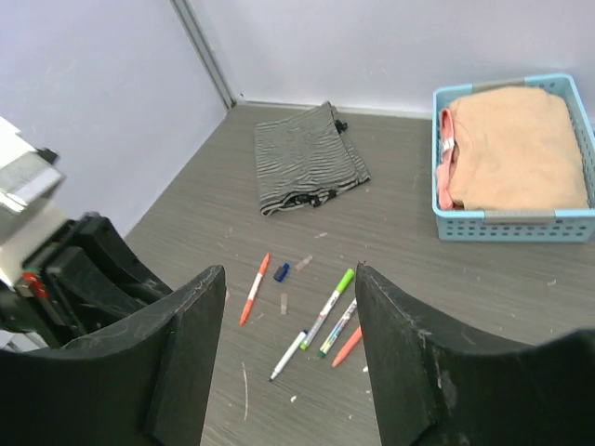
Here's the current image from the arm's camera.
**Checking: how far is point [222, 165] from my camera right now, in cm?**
It's 84.6cm away.

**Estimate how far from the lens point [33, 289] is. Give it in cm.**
Approximately 21.6cm.

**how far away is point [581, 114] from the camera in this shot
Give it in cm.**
Its depth is about 53.2cm.

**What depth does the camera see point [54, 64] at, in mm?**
I'd say 662mm.

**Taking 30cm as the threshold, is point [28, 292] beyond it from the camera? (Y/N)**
N

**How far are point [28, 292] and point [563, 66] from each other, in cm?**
Close to 75.9cm.

